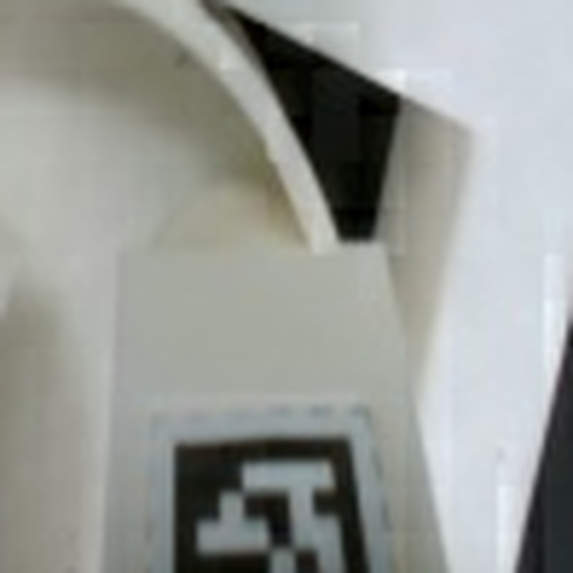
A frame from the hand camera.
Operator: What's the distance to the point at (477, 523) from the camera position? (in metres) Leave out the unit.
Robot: 0.14
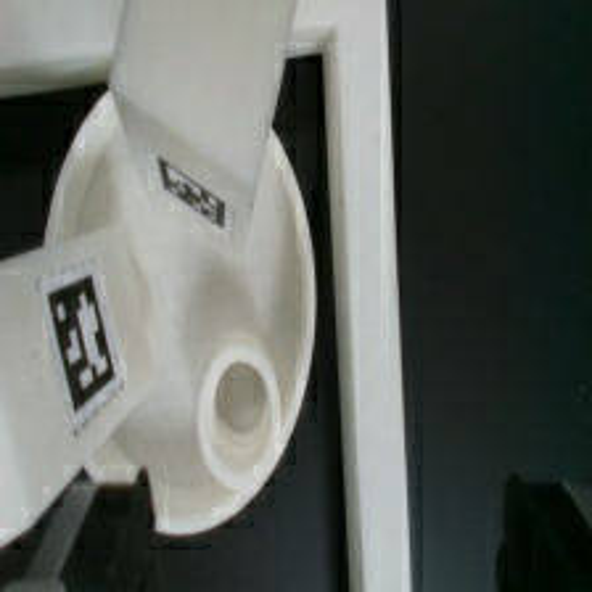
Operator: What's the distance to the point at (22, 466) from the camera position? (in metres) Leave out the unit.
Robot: 0.09
